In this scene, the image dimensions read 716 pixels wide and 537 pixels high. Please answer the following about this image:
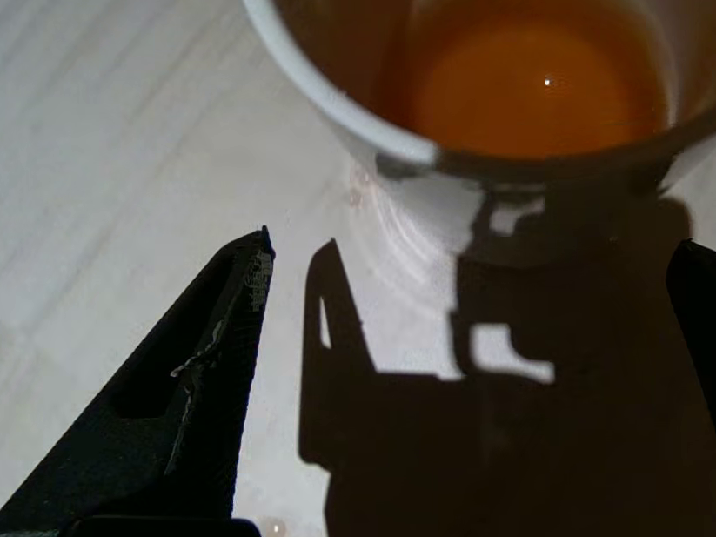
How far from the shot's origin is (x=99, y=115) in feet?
0.591

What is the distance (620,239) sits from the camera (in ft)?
0.479

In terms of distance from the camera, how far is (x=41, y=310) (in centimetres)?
18.2

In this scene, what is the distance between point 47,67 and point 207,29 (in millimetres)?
52

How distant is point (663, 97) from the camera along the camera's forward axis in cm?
13.2

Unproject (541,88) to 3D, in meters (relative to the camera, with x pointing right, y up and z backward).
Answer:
(0.049, 0.049, -0.148)

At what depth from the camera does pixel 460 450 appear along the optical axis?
14.9 centimetres

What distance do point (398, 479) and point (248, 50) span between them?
0.131 meters

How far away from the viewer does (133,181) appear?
17.6 cm

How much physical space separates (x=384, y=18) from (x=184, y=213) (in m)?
0.078

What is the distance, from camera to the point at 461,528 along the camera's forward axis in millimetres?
147

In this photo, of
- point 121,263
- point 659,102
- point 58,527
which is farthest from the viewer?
point 121,263

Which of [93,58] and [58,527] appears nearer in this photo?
[58,527]

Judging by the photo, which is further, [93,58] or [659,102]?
[93,58]

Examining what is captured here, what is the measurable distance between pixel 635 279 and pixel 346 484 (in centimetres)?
9.6

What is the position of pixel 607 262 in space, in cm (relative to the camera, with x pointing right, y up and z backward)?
(6.8, 0.2, -14.6)

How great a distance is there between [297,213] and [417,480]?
8.0 cm

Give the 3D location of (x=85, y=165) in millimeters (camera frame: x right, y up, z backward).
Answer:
(-81, 31, -181)

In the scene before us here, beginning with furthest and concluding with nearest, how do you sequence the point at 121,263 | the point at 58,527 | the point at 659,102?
the point at 121,263, the point at 659,102, the point at 58,527

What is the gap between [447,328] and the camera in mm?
152

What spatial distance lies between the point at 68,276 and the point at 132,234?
0.024 meters

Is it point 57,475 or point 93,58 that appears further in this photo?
point 93,58

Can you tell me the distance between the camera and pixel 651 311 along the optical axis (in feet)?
0.466
